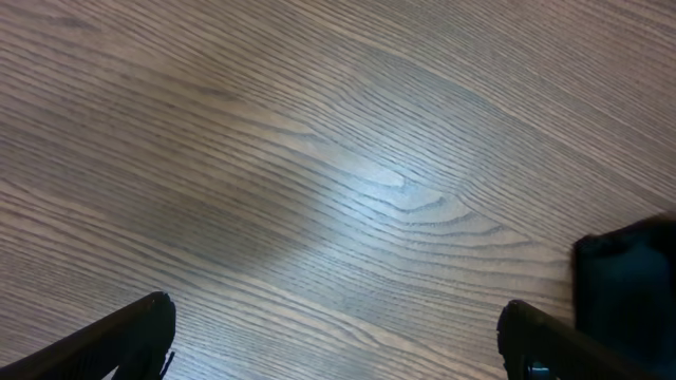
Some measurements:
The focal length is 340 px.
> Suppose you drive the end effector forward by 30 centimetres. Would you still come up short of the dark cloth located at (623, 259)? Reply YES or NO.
NO
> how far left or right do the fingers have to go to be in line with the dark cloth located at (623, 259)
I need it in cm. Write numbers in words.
twenty-seven centimetres to the right
